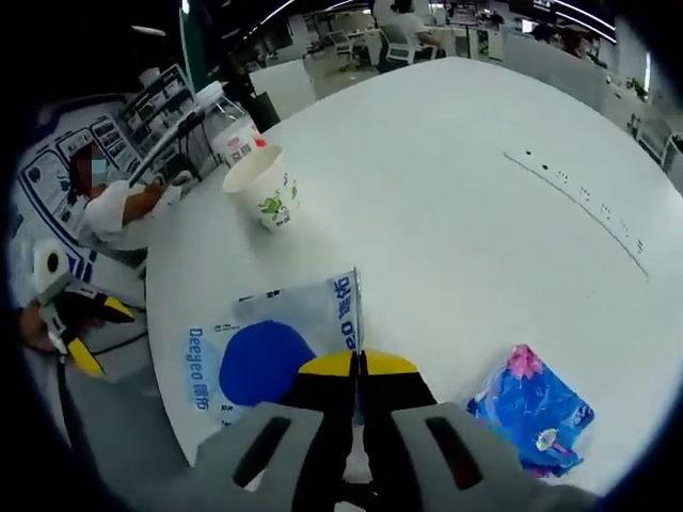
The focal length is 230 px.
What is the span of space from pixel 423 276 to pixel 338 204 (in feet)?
0.413

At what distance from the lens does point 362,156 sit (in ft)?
0.956

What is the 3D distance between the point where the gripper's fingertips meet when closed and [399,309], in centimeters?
5.4

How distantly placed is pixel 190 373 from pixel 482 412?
26.9cm

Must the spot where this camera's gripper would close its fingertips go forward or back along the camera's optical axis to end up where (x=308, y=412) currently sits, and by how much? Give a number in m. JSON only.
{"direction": "back", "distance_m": 0.073}

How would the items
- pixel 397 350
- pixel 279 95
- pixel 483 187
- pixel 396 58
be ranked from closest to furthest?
1. pixel 397 350
2. pixel 483 187
3. pixel 279 95
4. pixel 396 58

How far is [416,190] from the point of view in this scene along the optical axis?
0.234 meters

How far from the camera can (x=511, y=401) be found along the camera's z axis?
0.098 meters

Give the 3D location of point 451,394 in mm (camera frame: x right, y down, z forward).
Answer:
(73, 104, 127)

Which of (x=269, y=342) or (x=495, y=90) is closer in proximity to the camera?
(x=269, y=342)

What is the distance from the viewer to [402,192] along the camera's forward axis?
0.237m

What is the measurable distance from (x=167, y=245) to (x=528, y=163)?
0.613m

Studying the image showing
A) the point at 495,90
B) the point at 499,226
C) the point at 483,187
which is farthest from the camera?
the point at 495,90

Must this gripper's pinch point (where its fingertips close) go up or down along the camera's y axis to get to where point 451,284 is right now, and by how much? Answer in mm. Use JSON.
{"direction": "up", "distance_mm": 27}

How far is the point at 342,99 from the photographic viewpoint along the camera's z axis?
443mm

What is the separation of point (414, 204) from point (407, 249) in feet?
0.180

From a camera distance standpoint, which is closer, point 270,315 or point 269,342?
point 269,342

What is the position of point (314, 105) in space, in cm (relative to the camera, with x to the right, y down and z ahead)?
(-9.0, -35.8, 47.0)

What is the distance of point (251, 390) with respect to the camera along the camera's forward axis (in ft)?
0.497

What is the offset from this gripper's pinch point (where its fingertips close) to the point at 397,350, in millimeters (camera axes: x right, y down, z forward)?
(24, 20, 29)

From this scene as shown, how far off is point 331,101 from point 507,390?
586mm

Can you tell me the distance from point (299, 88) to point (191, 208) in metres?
1.675

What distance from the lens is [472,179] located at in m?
0.223

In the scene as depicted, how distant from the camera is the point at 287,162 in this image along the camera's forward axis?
33.6 centimetres

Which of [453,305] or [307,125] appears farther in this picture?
[307,125]

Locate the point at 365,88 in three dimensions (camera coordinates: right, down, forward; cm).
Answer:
(3.7, -40.7, 46.1)

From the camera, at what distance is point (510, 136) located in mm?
250
